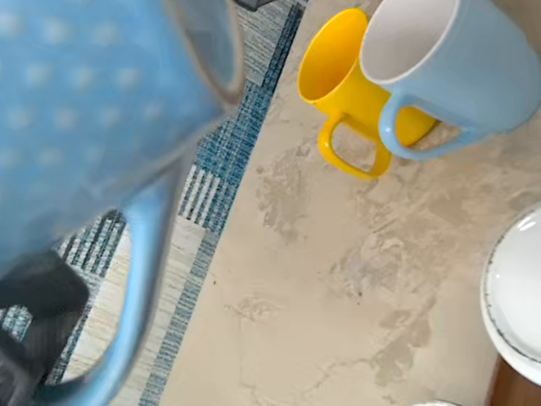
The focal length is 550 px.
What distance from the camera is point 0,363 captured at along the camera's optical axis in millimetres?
107

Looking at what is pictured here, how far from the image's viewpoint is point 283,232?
604 millimetres

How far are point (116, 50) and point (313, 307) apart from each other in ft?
1.56

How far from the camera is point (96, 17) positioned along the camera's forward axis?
60mm

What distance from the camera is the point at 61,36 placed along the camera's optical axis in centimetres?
6.0

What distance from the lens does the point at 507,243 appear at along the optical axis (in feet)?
0.96

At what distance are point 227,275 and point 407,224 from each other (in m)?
0.26

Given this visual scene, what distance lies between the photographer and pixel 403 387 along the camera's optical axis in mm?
422

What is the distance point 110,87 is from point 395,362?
40.1 cm

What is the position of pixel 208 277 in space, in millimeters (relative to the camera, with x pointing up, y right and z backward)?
(-85, -83, -699)

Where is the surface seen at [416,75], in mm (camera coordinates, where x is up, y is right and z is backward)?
(77, 89, -365)

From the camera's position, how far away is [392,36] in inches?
16.58

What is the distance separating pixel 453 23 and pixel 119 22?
1.064 ft

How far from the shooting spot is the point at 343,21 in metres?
0.47

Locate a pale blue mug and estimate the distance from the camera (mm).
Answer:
(453, 57), 359 mm

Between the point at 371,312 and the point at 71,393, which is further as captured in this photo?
the point at 371,312

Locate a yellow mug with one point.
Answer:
[335, 92]
